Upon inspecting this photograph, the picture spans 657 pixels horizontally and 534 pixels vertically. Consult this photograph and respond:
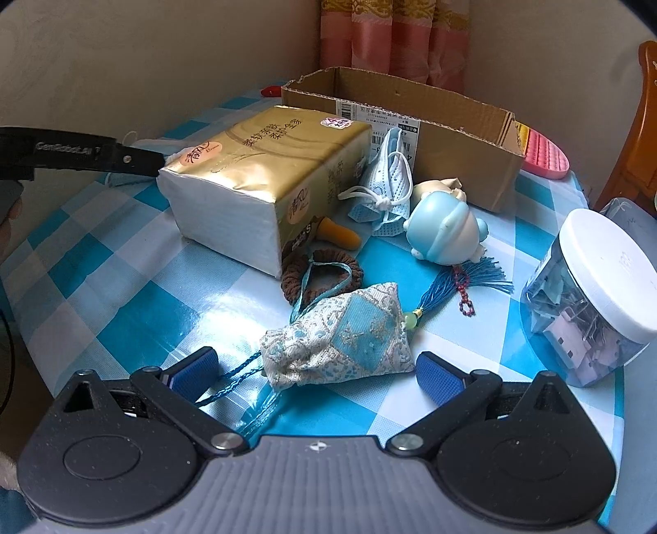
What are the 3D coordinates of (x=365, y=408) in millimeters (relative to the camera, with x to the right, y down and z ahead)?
(22, 60, 136)

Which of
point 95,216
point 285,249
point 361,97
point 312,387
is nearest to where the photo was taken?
point 312,387

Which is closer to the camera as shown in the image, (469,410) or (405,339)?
(469,410)

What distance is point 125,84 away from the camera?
0.252 metres

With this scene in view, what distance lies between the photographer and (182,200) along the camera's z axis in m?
0.177

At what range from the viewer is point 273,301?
0.175 metres

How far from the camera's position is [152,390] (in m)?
0.079

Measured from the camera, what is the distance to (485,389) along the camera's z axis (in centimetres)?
8.3

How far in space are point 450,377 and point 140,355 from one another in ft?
0.517

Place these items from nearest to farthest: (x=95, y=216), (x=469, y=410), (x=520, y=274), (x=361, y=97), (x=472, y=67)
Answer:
1. (x=469, y=410)
2. (x=520, y=274)
3. (x=95, y=216)
4. (x=361, y=97)
5. (x=472, y=67)

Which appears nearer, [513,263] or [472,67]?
[513,263]

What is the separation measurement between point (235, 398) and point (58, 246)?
0.232 metres

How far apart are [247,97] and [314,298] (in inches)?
16.63

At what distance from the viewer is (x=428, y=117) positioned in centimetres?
30.8

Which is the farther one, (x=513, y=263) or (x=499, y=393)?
(x=513, y=263)

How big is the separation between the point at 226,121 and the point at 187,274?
273mm

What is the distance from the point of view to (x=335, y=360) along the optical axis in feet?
0.424

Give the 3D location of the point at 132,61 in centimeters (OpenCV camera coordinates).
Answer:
(-22.4, -26.3, 24.2)

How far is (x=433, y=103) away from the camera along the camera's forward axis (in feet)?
0.963

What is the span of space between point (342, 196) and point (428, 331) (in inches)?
4.12

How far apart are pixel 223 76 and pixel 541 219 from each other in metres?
0.473

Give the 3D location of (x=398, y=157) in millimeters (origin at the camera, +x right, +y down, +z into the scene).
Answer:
(56, -88, 201)

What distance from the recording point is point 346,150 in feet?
0.625
